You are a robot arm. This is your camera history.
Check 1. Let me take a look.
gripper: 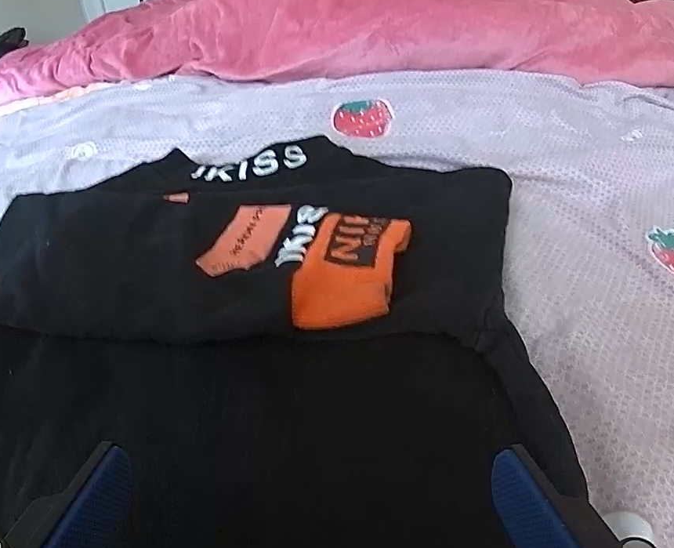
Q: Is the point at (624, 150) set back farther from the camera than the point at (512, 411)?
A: Yes.
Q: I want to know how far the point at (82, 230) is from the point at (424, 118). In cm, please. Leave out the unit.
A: 31.7
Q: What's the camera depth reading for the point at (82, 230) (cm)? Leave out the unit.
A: 31.2
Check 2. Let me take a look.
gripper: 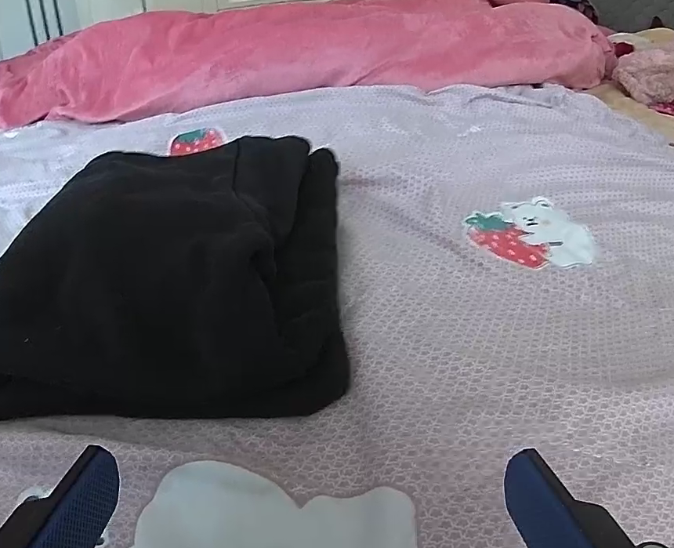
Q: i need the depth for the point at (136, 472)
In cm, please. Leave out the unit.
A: 16.8
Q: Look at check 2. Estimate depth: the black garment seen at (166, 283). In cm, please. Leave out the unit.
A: 20.5
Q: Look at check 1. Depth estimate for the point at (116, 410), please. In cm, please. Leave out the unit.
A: 20.6
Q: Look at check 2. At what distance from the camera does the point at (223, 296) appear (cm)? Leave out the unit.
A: 19.7
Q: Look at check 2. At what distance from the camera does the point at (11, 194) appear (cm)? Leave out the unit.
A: 42.6
